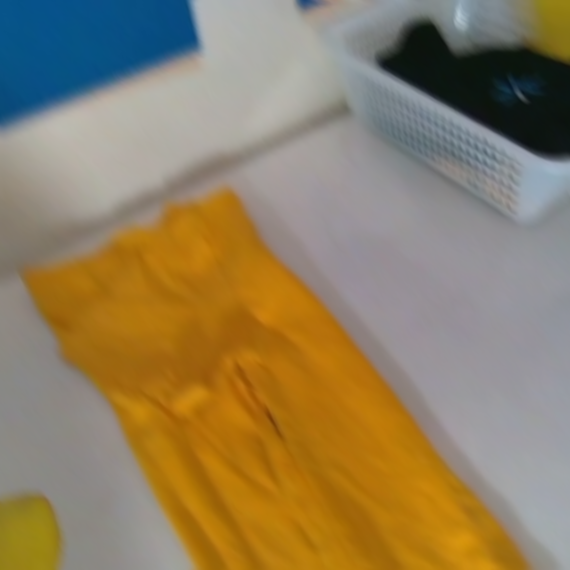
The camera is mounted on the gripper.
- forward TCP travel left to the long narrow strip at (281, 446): 259 mm
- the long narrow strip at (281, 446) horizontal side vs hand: left
